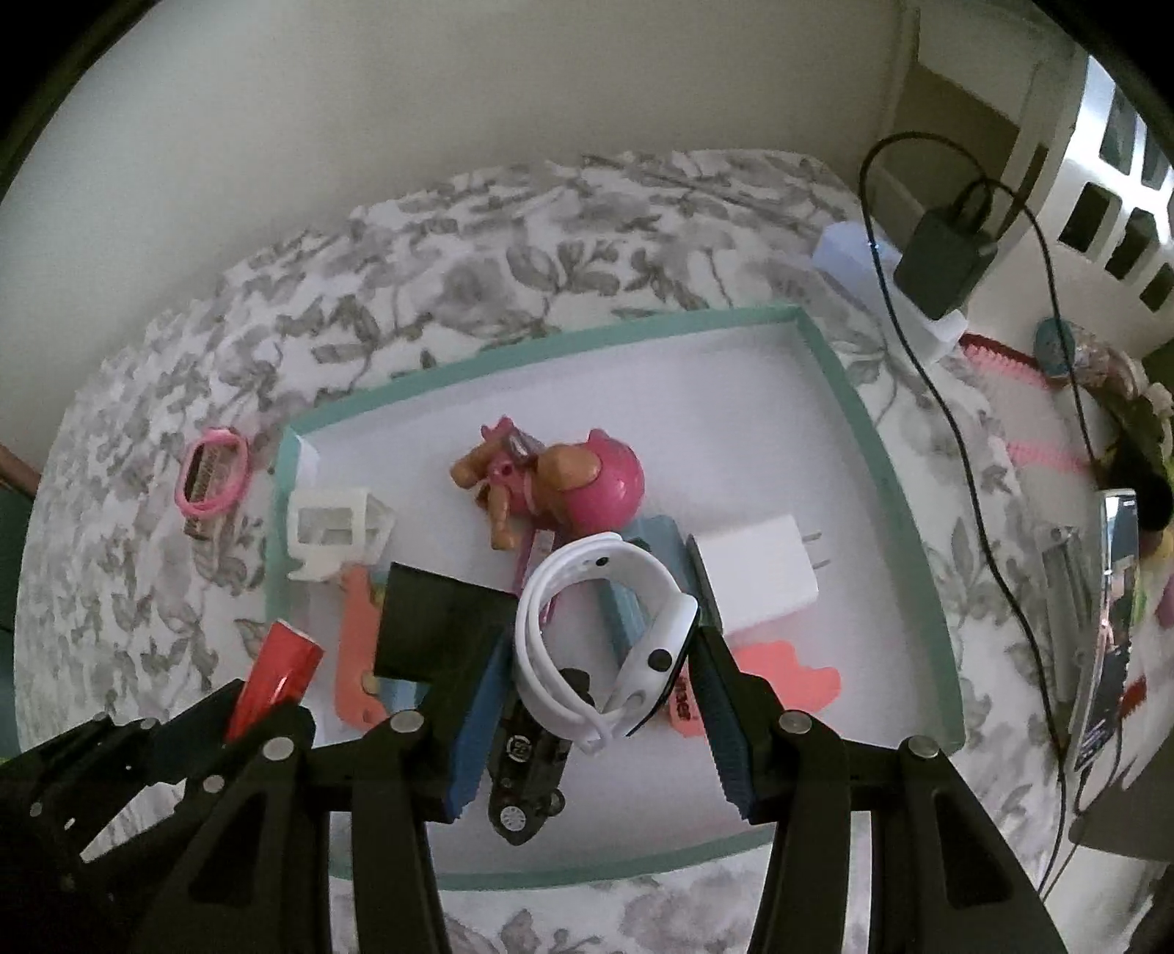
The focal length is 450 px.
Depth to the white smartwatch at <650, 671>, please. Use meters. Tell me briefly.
The camera is separated from the white smartwatch at <650, 671> by 0.106 m.

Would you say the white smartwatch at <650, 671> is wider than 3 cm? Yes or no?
Yes

